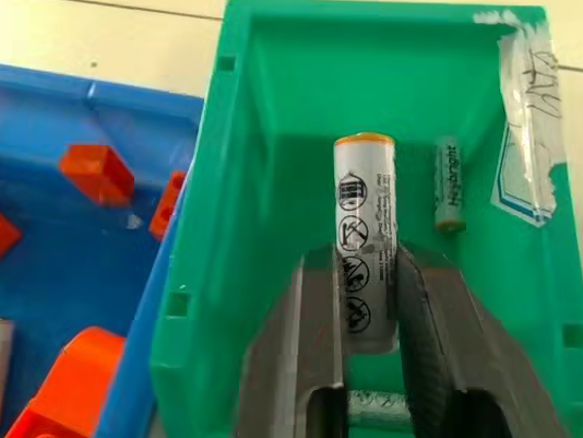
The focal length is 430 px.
### How far does the green bin at pixel (286, 92) lie from the point of view of this shot? Answer in a sentence.
The camera is 19.7 cm from the green bin at pixel (286, 92).

### How far off is the surface at (176, 262) from whoever took this picture? Answer in a sentence.
It's about 12.1 cm away.

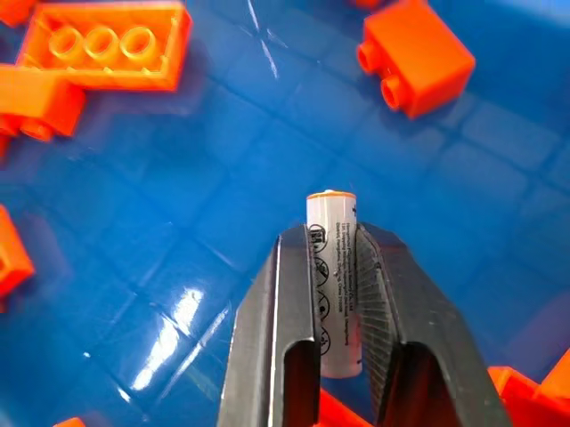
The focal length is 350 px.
### How far does the surface at (279, 52) lie from the point of view of this shot? Answer in a sentence.
The camera is 14.3 cm from the surface at (279, 52).

### How far off is the surface at (269, 119) from whoever took this picture? Answer in a sentence.
It's about 13.5 cm away.

